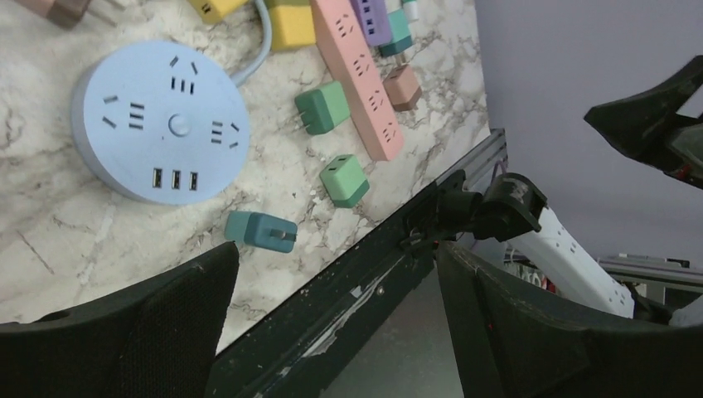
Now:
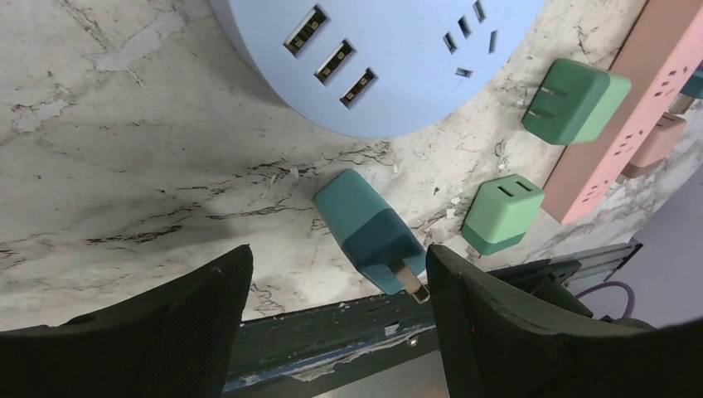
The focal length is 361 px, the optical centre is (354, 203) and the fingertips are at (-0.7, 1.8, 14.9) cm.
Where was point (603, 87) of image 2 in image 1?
[320, 95]
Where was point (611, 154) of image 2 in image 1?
[371, 111]
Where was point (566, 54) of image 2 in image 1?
[298, 92]
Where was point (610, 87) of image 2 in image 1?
[324, 92]
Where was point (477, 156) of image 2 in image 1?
[301, 164]
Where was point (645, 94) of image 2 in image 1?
[352, 79]
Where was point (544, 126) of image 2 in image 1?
[316, 127]
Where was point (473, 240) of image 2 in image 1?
[342, 204]
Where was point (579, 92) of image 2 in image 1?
[311, 104]
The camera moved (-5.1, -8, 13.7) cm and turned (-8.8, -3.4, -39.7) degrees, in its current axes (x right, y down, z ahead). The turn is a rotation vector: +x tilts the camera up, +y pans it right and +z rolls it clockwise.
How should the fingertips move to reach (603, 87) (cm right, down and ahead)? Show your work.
Match in image 1: (320, 95)
Lens distortion: small
With the camera's turn undone = (320, 95) rotated by (8.8, 3.4, 39.7) degrees = (439, 46)
Parallax in x = 439 - 603 = -164 px
Pixels from centre = 439 - 354 = 85 px
Depth = (focal length · move right - pixels from centre · move ahead) / parallax = (361 · (-5.1) - 85 · 13.7) / (-164) = (-1841.1 - 1164.5) / (-164) = -3005.6 / (-164) = 18.3 cm
Right of the camera ≈ 12.8 cm
Down from the camera ≈ -6.0 cm
From the fingertips = (right, down, depth) - fingertips = (12.8, -6.0, 18.3) - (-0.7, 1.8, 14.9) = (13.5, -7.8, 3.4) cm
If I closed now, would that point be between the fingertips? no
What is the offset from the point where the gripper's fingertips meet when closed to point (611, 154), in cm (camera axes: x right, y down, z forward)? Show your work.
Match in image 1: (371, 111)
Lens distortion: small
With the camera's turn undone = (371, 111) rotated by (8.8, 3.4, 39.7) degrees = (469, 94)
Parallax in x = 469 - 611 = -142 px
Pixels from centre = 469 - 354 = 115 px
Depth = (focal length · move right - pixels from centre · move ahead) / parallax = (361 · (-5.1) - 115 · 13.7) / (-142) = (-1841.1 - 1575.5) / (-142) = -3416.6 / (-142) = 24.1 cm
Right of the camera ≈ 17.4 cm
Down from the camera ≈ -3.3 cm
From the fingertips = (right, down, depth) - fingertips = (17.4, -3.3, 24.1) - (-0.7, 1.8, 14.9) = (18.1, -5.1, 9.2) cm
If I closed now, would that point be between the fingertips? no
